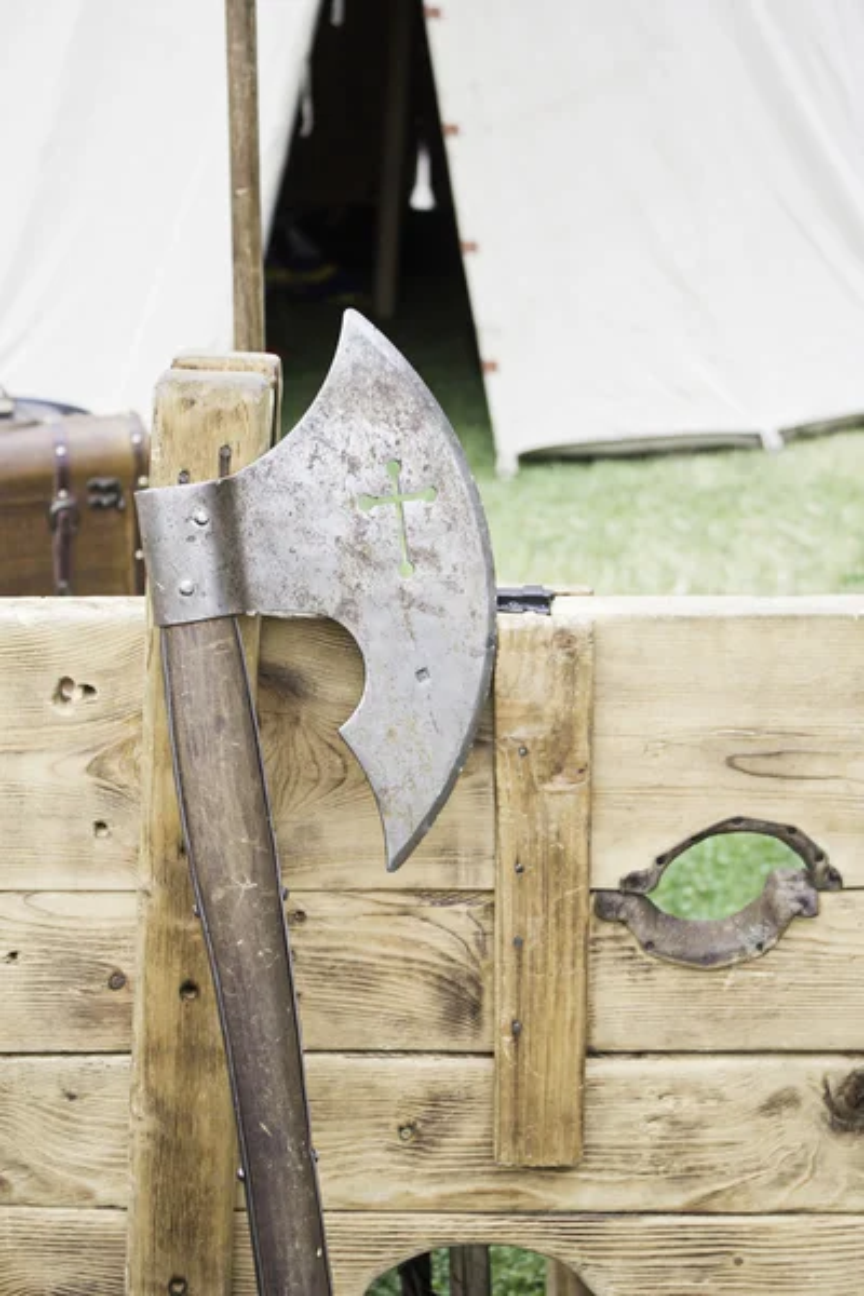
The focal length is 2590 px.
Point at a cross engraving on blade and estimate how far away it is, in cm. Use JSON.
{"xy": [398, 506], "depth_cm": 165.2}
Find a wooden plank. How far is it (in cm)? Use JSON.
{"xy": [543, 888], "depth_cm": 175.8}
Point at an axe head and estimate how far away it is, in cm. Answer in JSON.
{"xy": [353, 567], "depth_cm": 166.1}
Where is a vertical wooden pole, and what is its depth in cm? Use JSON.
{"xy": [171, 927], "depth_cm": 173.5}
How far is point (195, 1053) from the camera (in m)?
1.756
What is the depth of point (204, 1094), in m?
1.761
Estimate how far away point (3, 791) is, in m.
1.770
